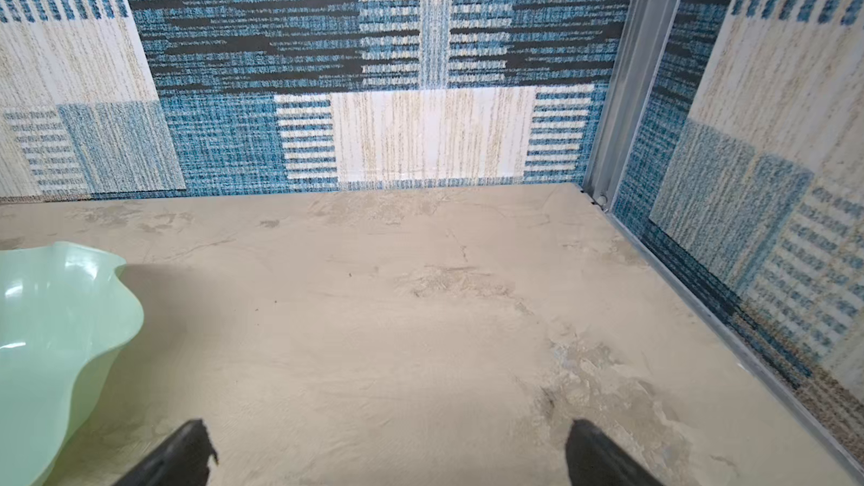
Prompt: Is the tool tip left of the bowl at <1, 330>?
Response: no

Prompt: camera to the bowl at <1, 330> distance pls
Measure in mm.
Response: around 257 mm

